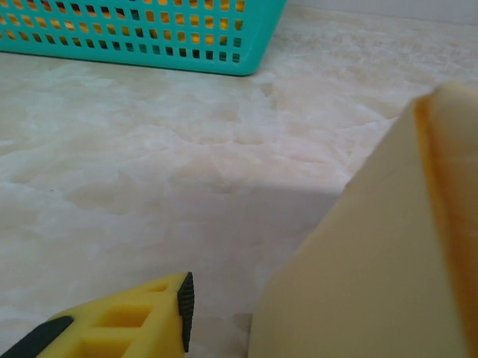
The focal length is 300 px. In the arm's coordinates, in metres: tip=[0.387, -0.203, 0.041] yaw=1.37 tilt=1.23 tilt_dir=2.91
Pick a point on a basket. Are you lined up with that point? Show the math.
Basket: at (216, 36)
Spot straight below the gripper: (227, 322)
Error right in the picture ≈ -0.017 m
Error up in the picture ≈ 0.186 m
Picture right, in the arm's axes = (cos(yaw), sin(yaw)) = (cos(1.37), sin(1.37)) = (0.199, 0.980)
Picture up, in the arm's axes = (-sin(yaw), cos(yaw)) = (-0.980, 0.199)
Move = error right × picture right + error up × picture up = -0.017 × (0.199, 0.980) + 0.186 × (-0.980, 0.199) = (-0.186, 0.020) m
Target = tip + move = (0.387, -0.203) + (-0.186, 0.020) = (0.201, -0.183) m
Distance to move = √((-0.186)² + 0.020²) = 0.187 m
Lined up (within 0.02 m)? 0.187 ≥ 0.02, so no
